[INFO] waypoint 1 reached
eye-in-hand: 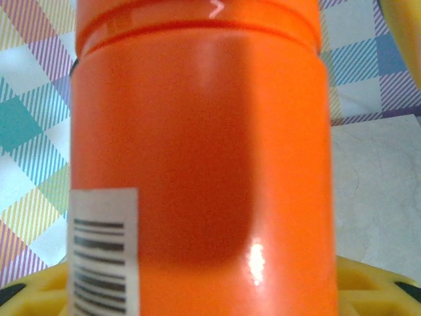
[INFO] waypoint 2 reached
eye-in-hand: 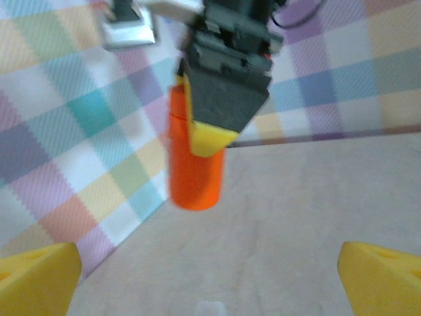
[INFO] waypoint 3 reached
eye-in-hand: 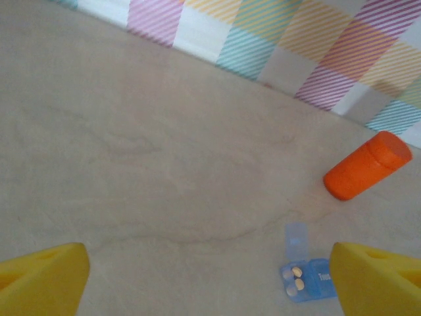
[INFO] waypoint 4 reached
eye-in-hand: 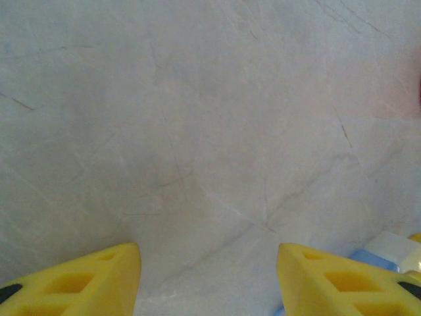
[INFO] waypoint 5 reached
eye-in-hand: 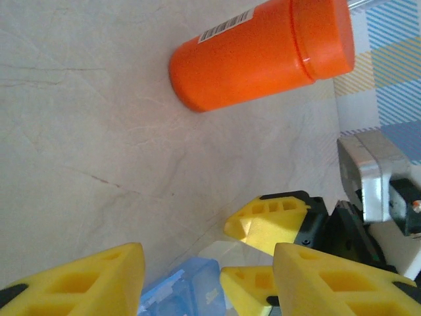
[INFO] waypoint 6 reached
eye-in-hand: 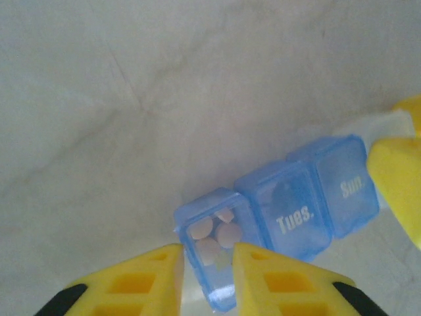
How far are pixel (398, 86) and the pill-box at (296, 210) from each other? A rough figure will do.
10 centimetres
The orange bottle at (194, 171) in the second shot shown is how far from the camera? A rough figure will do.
Depth: 21 centimetres.
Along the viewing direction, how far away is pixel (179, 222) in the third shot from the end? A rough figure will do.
Roughly 10 centimetres from the viewpoint.
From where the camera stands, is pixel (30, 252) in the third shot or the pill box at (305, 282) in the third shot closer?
Pixel (30, 252) in the third shot.
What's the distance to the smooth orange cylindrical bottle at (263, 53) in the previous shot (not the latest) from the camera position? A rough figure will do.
Close to 14 centimetres.
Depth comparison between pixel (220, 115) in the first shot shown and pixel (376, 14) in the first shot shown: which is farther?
I'd go with pixel (376, 14) in the first shot shown.
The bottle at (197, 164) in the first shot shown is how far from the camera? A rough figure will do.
Depth: 5 centimetres.
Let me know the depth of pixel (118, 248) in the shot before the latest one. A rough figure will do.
Roughly 8 centimetres from the viewpoint.
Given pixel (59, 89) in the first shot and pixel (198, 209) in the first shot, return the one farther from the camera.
Pixel (59, 89) in the first shot is deeper.
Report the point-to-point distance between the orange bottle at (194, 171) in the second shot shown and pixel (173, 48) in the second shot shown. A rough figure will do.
Close to 68 centimetres.
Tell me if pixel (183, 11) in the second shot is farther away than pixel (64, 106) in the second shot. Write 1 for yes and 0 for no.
0
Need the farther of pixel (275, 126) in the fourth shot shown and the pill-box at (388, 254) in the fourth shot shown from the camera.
The pill-box at (388, 254) in the fourth shot shown, it's more distant.
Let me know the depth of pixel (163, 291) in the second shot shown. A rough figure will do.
Estimated at 44 centimetres.
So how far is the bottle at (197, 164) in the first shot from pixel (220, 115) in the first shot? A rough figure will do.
Best guess: 1 centimetre.
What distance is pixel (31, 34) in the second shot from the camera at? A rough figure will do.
Somewhere near 51 centimetres.
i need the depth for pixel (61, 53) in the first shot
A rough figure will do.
Around 64 centimetres.
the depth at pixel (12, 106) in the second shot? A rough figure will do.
That's 49 centimetres.
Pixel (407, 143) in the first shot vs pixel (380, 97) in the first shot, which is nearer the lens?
That's pixel (407, 143) in the first shot.
